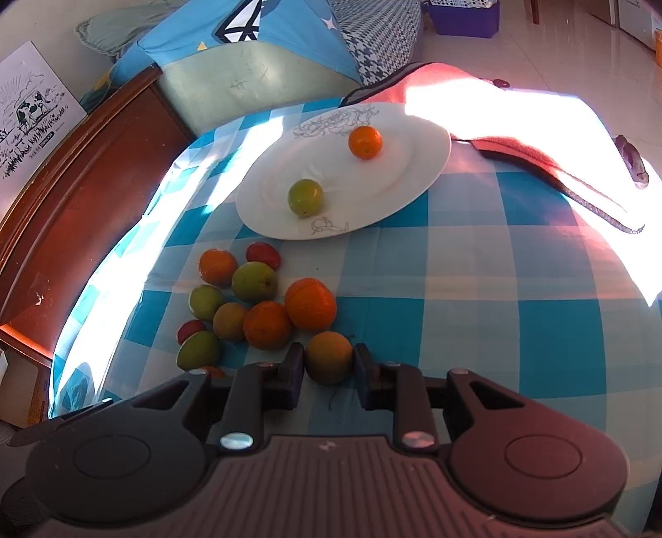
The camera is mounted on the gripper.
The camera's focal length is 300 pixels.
Question: Estimate depth: the red cloth near (x=517, y=137). (in cm) Return JSON.
Answer: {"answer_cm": 19.9}

Question: How far back is the counter near (x=497, y=290) relative to the duller orange-yellow fruit near (x=329, y=357), as seen by the camera, in cm? Return JSON.
Answer: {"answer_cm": 3.1}

Question: So how far away from us is the white plate near (x=422, y=166) in this picture, in cm? Return JSON.
Answer: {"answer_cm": 22.0}

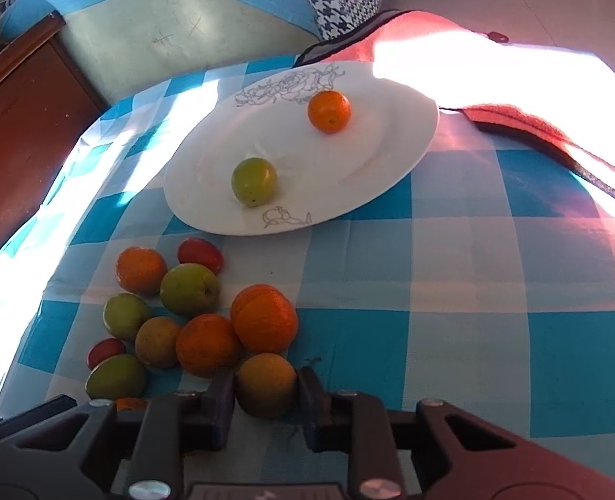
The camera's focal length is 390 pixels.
Question: Estimate depth: the checked cloth near (x=454, y=341). (in cm) Return JSON.
Answer: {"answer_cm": 16.2}

Question: So how far away from us is the white plate near (x=401, y=141) in this picture, in cm? Return JSON.
Answer: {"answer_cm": 23.3}

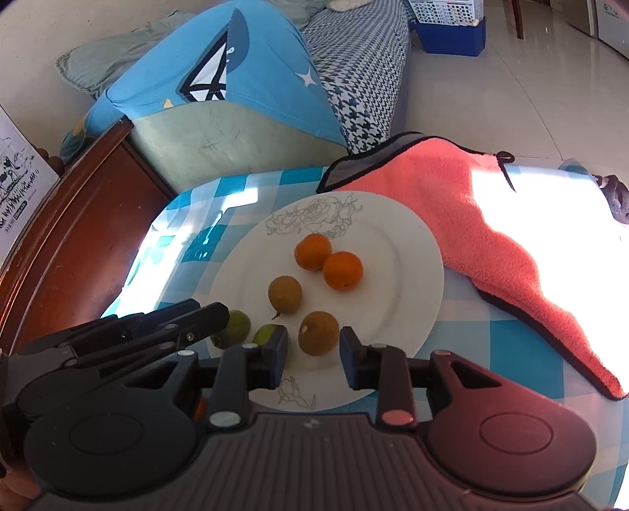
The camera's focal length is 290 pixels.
Question: Estimate depth: the rose-patterned plate near (x=413, y=275). (in cm) Return JSON.
Answer: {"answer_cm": 20.2}

Question: So how far away from us is the surface at (x=198, y=383) in this picture, in cm? Return JSON.
Answer: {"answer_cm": 8.5}

